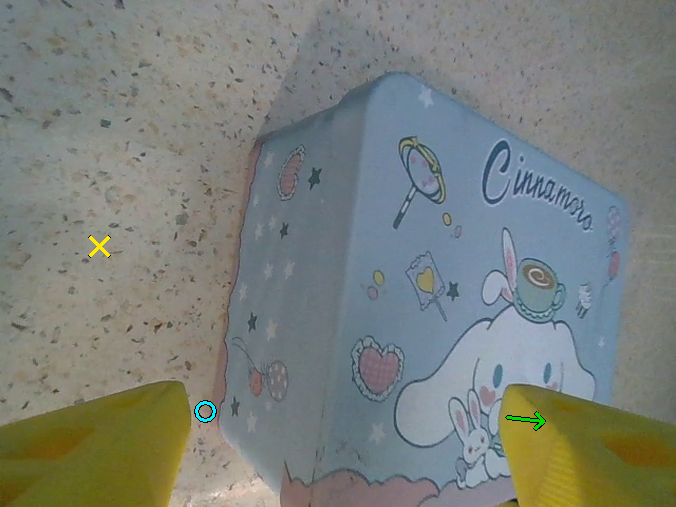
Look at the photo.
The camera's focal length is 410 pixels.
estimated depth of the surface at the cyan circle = 0.157 m
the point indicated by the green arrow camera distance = 0.074 m
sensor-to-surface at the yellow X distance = 0.134 m
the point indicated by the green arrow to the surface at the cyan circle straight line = 0.124 m
